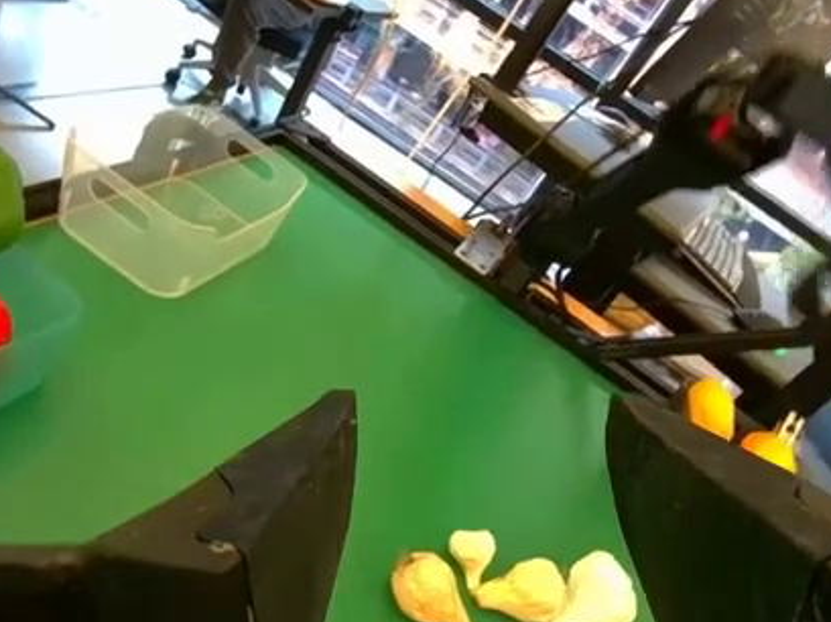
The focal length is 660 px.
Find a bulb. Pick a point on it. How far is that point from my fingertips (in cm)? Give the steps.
Where the fingertips would meet: pixel (469, 430), depth ≈ 11.0 cm
Bulb: pixel (423, 582), depth ≈ 42.1 cm
Ahead = object depth - fingertip depth = 42.1 - 11.0 = 31.1 cm
Right of the fingertips ≈ 0.0 cm
Down from the fingertips ≈ 15.2 cm
Total distance = sqrt(ahead^2 + right^2 + down^2) = sqrt(31.1^2 + 0.0^2 + 15.2^2) = 34.6 cm
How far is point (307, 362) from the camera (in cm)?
57.3
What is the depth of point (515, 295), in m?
0.868
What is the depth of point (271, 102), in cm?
310.2
